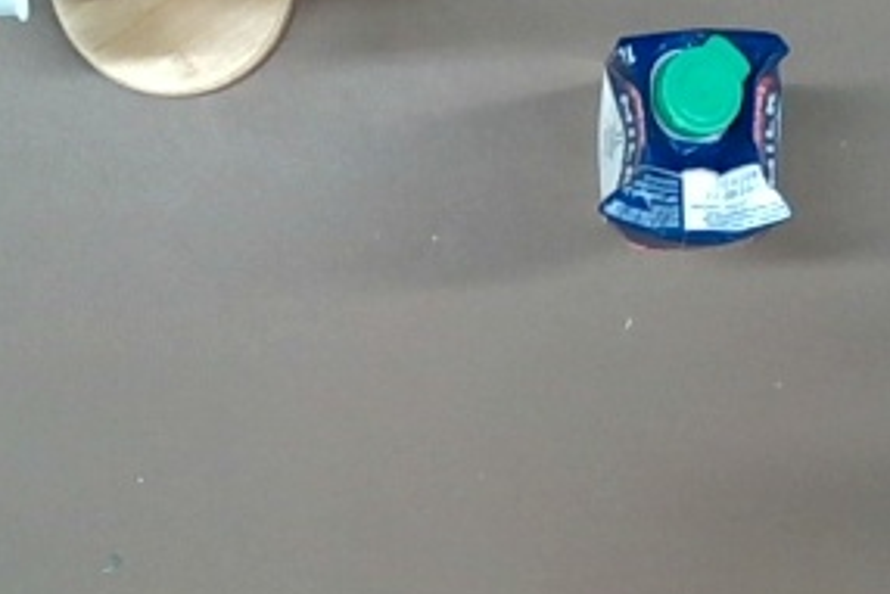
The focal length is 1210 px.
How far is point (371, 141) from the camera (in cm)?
61.7
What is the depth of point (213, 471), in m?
0.642
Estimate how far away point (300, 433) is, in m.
0.638
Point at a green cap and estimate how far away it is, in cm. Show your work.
Pixel: (695, 82)
Edges: (651, 87), (745, 87)
Size in pixels = 745 - 651 = 94 px
Actual size: about 3.2 cm
Depth = focal length * actual size / size in pixels = 1210 * 3.2 / 94 = 41.2 cm
